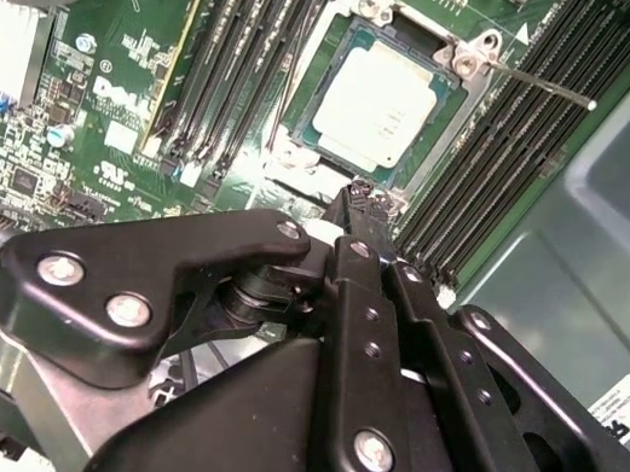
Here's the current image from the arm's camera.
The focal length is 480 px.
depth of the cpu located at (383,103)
Its depth is about 202 mm.
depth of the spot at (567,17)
Its depth is about 186 mm.
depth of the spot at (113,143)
Its depth is about 224 mm.
